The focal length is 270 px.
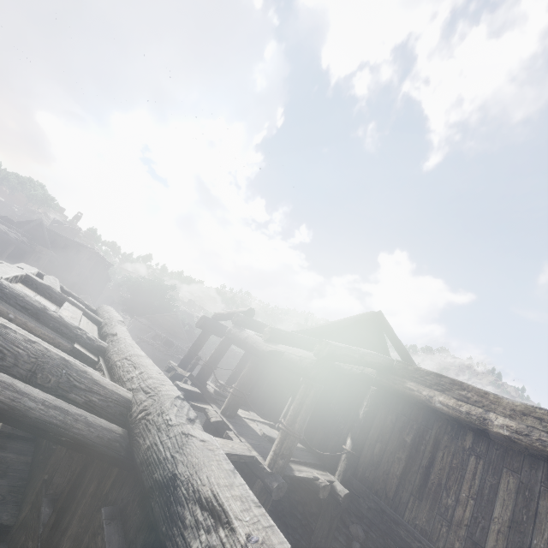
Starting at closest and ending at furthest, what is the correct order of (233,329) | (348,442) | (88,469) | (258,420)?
1. (88,469)
2. (348,442)
3. (258,420)
4. (233,329)

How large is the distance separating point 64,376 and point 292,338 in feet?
20.5

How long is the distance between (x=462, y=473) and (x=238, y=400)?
194 inches

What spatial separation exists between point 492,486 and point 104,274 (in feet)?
184

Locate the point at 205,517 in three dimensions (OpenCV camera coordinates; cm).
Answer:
(-36, 127, 142)

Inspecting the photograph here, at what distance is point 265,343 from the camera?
24.8 ft

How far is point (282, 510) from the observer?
6.98m

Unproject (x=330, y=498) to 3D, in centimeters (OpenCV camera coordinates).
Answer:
(127, 509, 621)

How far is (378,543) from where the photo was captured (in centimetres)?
524

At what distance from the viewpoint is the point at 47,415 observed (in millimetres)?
2072

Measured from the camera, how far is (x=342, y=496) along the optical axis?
5805 mm

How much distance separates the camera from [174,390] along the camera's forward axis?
2.81m

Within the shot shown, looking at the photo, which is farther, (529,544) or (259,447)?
(259,447)

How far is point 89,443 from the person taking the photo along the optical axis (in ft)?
7.30

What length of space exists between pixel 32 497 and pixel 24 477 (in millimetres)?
1451

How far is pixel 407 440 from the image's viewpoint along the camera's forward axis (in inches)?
228

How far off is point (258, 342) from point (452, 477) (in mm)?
4965

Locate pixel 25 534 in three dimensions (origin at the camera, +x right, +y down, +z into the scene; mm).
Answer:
(-3028, 3174, 3336)

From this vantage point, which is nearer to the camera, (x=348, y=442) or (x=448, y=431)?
(x=448, y=431)

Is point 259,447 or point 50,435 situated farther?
point 259,447

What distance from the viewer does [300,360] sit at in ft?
20.1

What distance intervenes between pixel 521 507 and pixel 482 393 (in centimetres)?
174

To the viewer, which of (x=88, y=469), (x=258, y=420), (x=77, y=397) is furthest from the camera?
(x=258, y=420)
